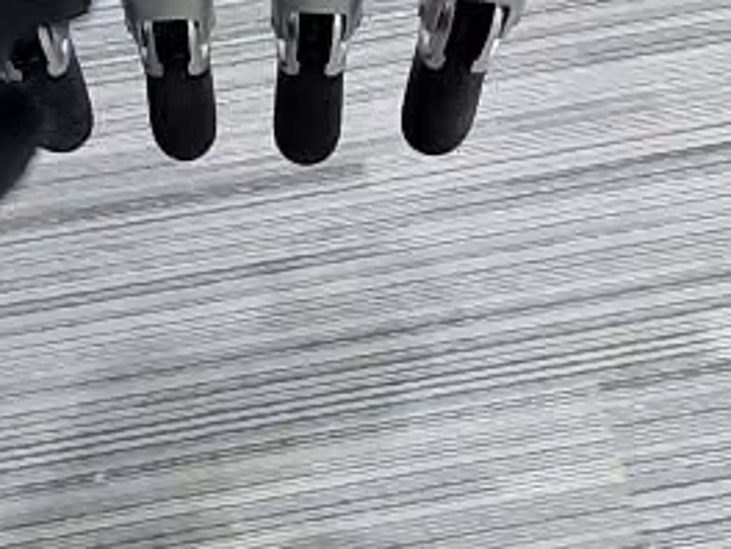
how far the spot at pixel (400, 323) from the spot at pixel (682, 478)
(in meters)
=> Somewhere around 0.213 meters.
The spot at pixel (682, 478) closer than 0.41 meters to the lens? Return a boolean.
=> False
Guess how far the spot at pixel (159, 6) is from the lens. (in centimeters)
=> Around 14.5 centimeters.
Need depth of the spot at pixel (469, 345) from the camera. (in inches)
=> The camera is 25.3 inches from the spot at pixel (469, 345).
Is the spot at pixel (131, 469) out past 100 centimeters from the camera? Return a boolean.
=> False
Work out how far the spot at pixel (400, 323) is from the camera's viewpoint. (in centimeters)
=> 64.2 centimeters, roughly.
